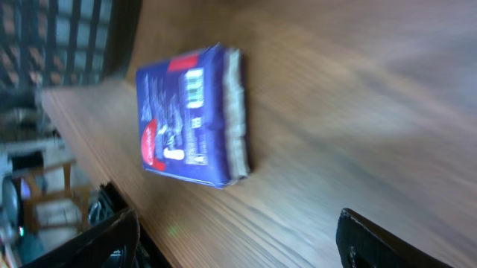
As seen in this image, should the gripper go down or up to get clear of the barcode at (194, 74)?
Answer:
down
Which way — right or left — should the gripper move to line up with the glossy crinkled plastic packet?
Answer:
left
Suppose the gripper extends 23 centimetres forward. Do the fingertips end up beyond the point level with the glossy crinkled plastic packet?
Answer:
Yes.
Would moving the gripper to the right take it away from the barcode?
Answer:
Yes.
Is a 6 centimetres forward movement of the gripper going to undershoot the barcode with the fingertips?
Answer:
Yes.
